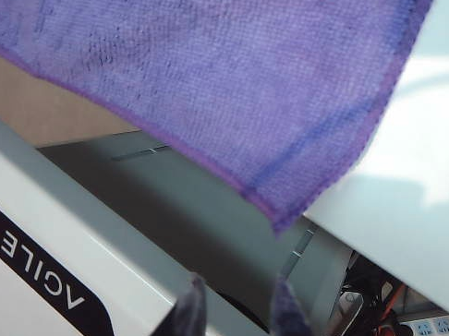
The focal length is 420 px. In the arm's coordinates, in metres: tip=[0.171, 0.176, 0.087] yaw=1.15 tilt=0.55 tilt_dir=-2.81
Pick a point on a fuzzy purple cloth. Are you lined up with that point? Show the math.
Fuzzy purple cloth: pixel (245, 26)
Where the gripper would land: (316, 204)
Offset right in the picture ≈ -0.030 m
Offset up in the picture ≈ 0.060 m
Picture right, in the arm's axes = (cos(yaw), sin(yaw)) = (cos(1.15), sin(1.15)) = (0.408, 0.913)
Picture up, in the arm's axes = (-sin(yaw), cos(yaw)) = (-0.913, 0.408)
Move = offset right * picture right + offset up * picture up = -0.030 * (0.408, 0.913) + 0.060 * (-0.913, 0.408) = (-0.067, -0.003) m
Target = tip + move = (0.171, 0.176) + (-0.067, -0.003) = (0.104, 0.173) m
Distance to move = sqrt((-0.067)^2 + (-0.003)^2) = 0.067 m
Lined up (within 0.02 m)? 0.067 >= 0.02, so no
